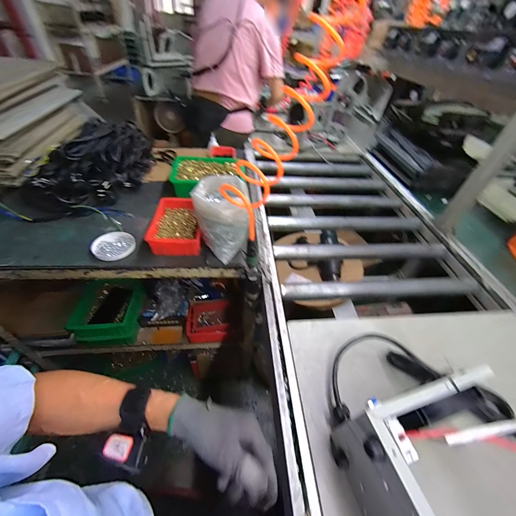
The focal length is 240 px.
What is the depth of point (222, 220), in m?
0.58
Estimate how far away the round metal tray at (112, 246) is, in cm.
64.7
